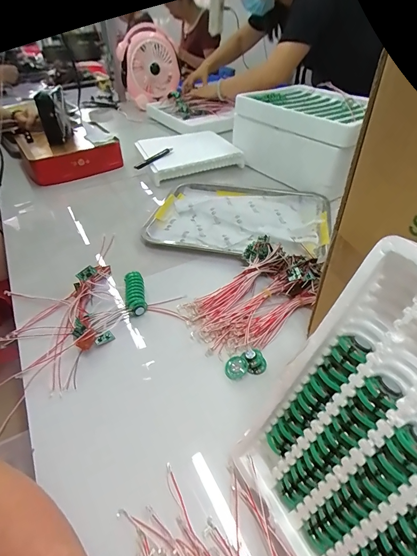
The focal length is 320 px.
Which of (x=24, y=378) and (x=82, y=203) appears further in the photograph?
(x=82, y=203)

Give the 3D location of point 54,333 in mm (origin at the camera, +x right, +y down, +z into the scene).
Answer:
(-215, 78, 441)

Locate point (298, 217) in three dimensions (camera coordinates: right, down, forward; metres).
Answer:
(0.182, -0.121, 0.635)

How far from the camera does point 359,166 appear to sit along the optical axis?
0.268 meters

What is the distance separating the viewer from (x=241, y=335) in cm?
42.7

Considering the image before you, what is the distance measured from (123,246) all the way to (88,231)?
18.23 inches

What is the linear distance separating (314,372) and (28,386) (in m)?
0.332

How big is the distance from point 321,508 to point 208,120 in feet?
3.393

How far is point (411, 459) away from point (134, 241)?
52.9 cm

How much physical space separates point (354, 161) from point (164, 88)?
1.187 m

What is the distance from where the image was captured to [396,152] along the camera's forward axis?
0.234 meters

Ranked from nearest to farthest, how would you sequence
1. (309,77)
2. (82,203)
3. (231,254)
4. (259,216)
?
(231,254) < (259,216) < (82,203) < (309,77)

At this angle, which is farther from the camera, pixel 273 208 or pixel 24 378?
pixel 273 208

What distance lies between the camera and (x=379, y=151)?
247 mm

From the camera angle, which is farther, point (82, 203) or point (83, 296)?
point (82, 203)

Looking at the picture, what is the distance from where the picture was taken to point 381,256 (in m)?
0.212

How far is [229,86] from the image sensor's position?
1.025 metres

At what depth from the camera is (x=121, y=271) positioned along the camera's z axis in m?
0.559

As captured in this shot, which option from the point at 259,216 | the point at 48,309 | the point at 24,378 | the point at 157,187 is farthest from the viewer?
the point at 157,187

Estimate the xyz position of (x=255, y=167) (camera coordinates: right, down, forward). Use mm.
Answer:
(123, -286, 820)

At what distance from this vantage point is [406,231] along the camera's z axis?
243 millimetres

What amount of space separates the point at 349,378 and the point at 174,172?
647 mm

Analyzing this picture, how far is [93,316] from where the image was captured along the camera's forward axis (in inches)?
18.12
